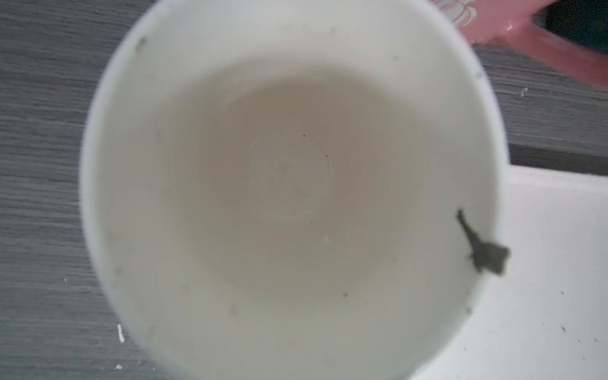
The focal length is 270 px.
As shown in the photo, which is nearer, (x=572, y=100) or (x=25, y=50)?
(x=25, y=50)

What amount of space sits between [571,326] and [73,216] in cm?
30.6

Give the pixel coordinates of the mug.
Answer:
(289,179)

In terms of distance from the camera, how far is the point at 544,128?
16.8 centimetres

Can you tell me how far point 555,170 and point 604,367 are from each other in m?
0.127

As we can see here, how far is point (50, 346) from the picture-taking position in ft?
0.482

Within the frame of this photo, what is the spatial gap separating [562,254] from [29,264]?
1.023ft

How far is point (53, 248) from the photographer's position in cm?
14.1

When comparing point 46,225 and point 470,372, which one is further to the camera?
point 470,372

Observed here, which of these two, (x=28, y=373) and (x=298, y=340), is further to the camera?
(x=28, y=373)

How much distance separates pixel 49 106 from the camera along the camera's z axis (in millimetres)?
133

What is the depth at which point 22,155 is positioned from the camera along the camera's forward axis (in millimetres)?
134

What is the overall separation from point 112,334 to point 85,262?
4.0 centimetres

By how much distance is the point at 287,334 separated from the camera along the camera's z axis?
0.069 meters

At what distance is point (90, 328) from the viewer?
148 mm

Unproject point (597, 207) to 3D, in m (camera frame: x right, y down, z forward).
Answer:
(0.186, 0.010, 0.175)

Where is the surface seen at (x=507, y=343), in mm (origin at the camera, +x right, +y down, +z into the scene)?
(127, 89, 177)

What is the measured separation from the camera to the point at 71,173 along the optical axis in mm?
138
